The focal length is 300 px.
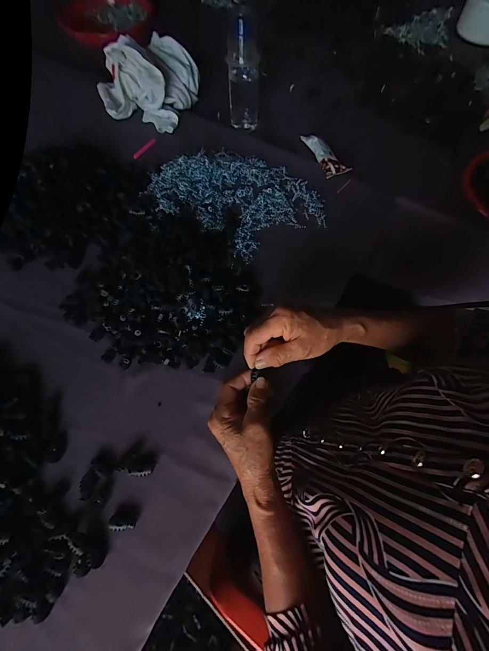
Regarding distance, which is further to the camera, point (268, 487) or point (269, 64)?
point (269, 64)

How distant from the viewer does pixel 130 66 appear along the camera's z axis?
1.950 feet

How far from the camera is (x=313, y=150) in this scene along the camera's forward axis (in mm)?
611

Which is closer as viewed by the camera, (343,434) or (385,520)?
(385,520)

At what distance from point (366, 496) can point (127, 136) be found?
0.72 metres

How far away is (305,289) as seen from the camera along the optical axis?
460mm

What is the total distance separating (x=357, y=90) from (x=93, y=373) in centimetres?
90.6

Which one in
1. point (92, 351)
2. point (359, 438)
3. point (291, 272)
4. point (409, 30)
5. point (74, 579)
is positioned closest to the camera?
point (359, 438)

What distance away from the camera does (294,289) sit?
1.512ft

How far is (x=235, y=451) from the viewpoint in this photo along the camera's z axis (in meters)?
0.30

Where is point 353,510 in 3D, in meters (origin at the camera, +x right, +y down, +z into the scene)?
(0.078, 0.133, 0.214)

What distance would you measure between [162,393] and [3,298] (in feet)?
0.97

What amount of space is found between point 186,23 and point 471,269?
1315 mm

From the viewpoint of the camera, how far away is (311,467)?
0.32m

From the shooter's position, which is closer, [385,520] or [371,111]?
[385,520]

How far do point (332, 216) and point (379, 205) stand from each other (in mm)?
91

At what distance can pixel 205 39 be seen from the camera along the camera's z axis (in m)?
1.14

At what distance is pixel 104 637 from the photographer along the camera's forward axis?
296 mm

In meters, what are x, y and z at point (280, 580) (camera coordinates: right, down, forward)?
(0.033, 0.234, 0.272)

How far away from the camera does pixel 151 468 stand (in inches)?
14.03

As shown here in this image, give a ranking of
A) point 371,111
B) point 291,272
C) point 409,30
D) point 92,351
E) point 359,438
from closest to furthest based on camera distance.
1. point 359,438
2. point 92,351
3. point 291,272
4. point 371,111
5. point 409,30

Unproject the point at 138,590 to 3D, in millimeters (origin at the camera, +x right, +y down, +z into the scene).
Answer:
(-111, 278, 312)

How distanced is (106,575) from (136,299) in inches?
12.56
